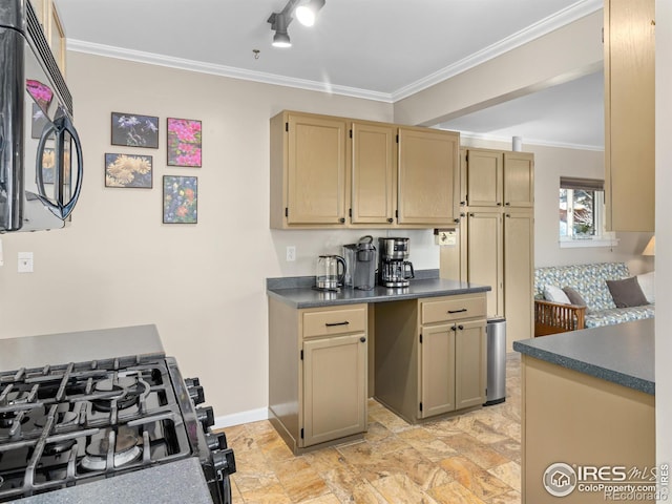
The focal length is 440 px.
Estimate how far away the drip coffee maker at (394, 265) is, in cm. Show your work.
Opposite edges: (396, 237), (396, 287)
Physical span ~ 38.9 cm
Apparent span = 287 - 237 = 50 px
Depth = focal length * physical span / apparent span = 440 * 38.9 / 50 = 342.3 cm
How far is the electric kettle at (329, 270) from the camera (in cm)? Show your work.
Opposite edges: (331, 254), (331, 290)
Physical span ~ 26.1 cm
Apparent span = 290 - 254 = 36 px
Depth = focal length * physical span / apparent span = 440 * 26.1 / 36 = 319.0 cm
